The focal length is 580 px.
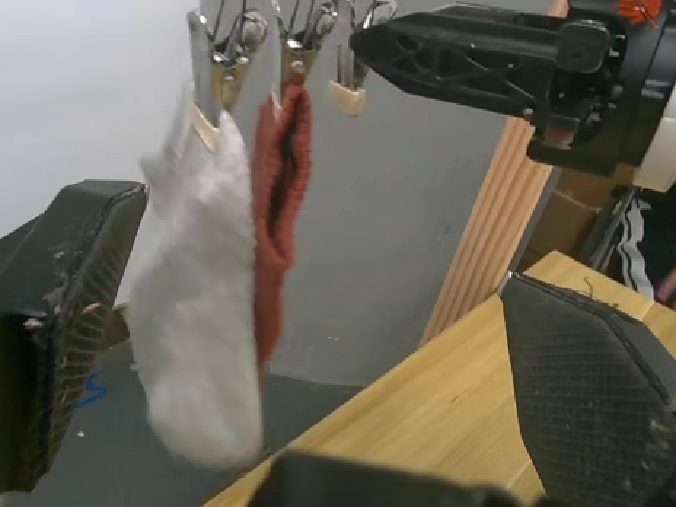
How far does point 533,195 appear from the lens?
1.913ft

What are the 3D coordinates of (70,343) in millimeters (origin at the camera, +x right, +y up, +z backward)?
(-32, -11, -67)

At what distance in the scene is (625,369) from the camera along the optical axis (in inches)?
3.05

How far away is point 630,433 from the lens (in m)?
0.075

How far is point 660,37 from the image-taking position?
15.2 cm

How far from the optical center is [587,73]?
0.157 metres

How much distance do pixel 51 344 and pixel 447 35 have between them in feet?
0.490

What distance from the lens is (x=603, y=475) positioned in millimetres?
79

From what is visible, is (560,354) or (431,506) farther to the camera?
(560,354)

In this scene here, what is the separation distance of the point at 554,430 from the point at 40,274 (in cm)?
7.6

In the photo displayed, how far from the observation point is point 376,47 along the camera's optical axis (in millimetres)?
190

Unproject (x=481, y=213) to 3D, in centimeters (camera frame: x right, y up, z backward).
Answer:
(16.9, 4.8, -69.5)

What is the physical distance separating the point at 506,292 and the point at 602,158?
83 millimetres

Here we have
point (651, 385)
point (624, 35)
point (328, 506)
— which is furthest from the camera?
point (624, 35)

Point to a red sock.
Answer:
[281, 185]

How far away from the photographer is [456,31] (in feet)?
0.564

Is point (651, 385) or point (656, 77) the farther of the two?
point (656, 77)
